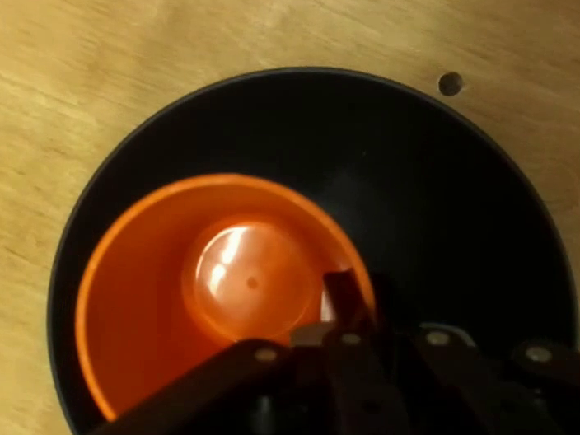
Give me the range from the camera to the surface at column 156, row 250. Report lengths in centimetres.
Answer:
20.3 cm
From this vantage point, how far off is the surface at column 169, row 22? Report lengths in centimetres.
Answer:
26.0 cm
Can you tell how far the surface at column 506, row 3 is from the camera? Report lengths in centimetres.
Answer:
25.1 cm
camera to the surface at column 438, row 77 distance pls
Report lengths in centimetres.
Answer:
25.4 cm
